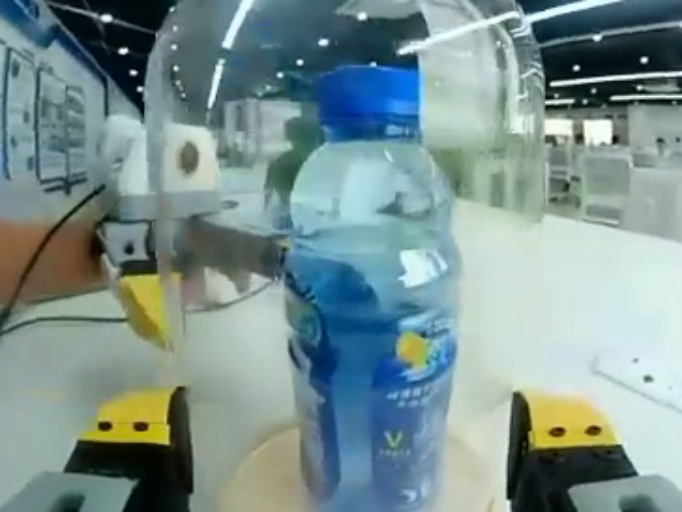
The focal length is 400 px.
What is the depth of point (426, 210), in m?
0.13
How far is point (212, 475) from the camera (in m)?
0.20
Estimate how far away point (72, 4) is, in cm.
294.3
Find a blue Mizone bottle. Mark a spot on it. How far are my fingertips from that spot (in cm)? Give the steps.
Where the fingertips would meet: at (382, 362), depth ≈ 12.8 cm
Blue Mizone bottle: at (375, 257), depth ≈ 12.4 cm
Forward = object depth - fingertip depth = 12.4 - 12.8 = -0.4 cm
Right of the fingertips ≈ -0.3 cm
Down from the fingertips ≈ -3.7 cm
Distance = sqrt(forward^2 + right^2 + down^2) = sqrt((-0.4)^2 + (-0.3)^2 + (-3.7)^2) = 3.7 cm
